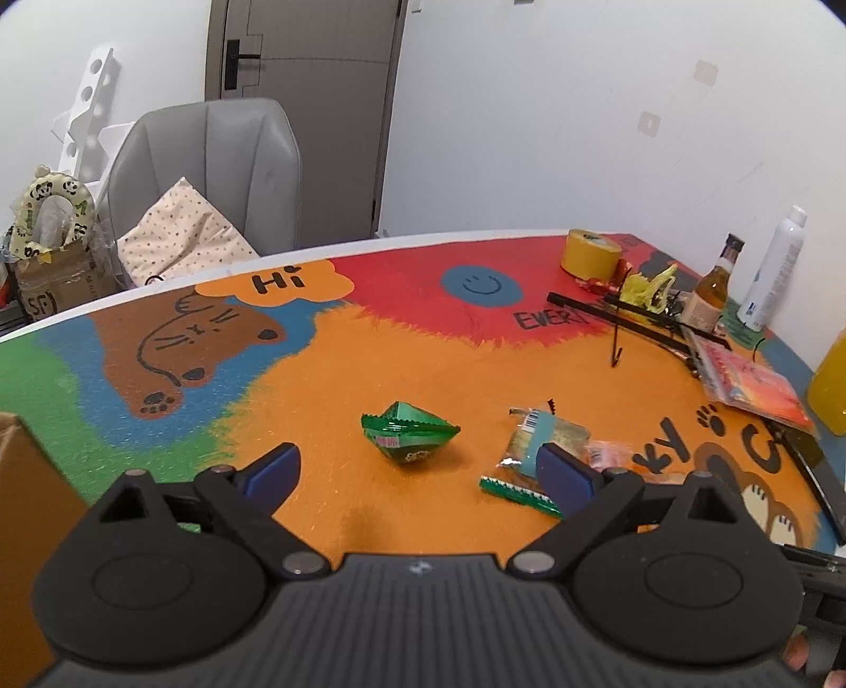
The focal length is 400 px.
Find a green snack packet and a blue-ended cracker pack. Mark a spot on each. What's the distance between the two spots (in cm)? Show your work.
Green snack packet: at (407, 432), depth ≈ 21.3 cm
Blue-ended cracker pack: at (545, 432), depth ≈ 24.2 cm
Gap across the image ≈ 8.8 cm
Depth gap = 24.2 - 21.3 = 2.9 cm
Straight-line distance = √(gap across the image² + depth gap²) = √(8.8² + 2.9²) = 9.3 cm
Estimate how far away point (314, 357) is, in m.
0.307
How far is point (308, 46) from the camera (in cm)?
127.4
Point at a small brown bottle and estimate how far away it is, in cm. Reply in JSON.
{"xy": [714, 289], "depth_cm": 39.4}
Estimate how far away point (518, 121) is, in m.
1.017
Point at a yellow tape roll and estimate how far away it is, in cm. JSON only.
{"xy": [590, 254], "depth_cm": 47.1}
